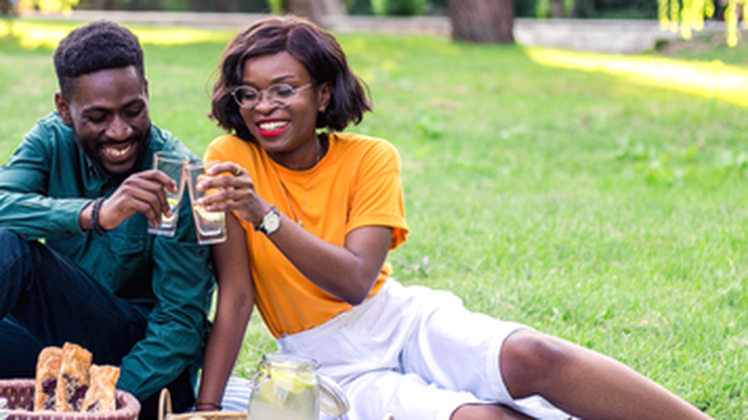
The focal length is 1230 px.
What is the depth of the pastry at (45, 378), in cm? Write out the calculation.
Opposite edges: (50, 346), (45, 411)
Real size ≈ 14.6 cm
Apparent size = √((50 - 45)² + (411 - 346)²) = 65 px
Depth = focal length · real size / apparent size = 1230 · 14.6 / 65 = 276.3 cm
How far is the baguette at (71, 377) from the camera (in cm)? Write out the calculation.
Opposite edges: (77, 344), (69, 411)
Real size ≈ 15.1 cm
Apparent size = √((77 - 69)² + (411 - 344)²) = 67 px
Depth = focal length · real size / apparent size = 1230 · 15.1 / 67 = 277.2 cm
